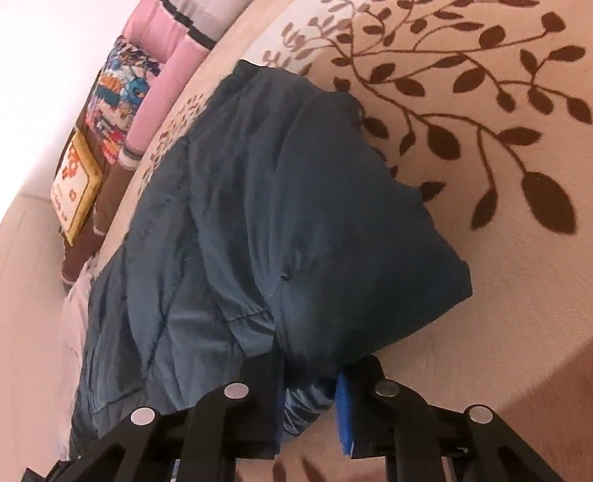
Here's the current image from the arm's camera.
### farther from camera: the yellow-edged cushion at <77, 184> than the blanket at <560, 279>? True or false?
true

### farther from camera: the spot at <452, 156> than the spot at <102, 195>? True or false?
false

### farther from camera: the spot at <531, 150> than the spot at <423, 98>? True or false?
false

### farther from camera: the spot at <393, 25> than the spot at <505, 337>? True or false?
true

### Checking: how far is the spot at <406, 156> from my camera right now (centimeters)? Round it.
Roughly 17 centimeters from the viewpoint.

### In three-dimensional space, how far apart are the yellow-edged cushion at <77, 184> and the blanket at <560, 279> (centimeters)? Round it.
About 137 centimeters apart.

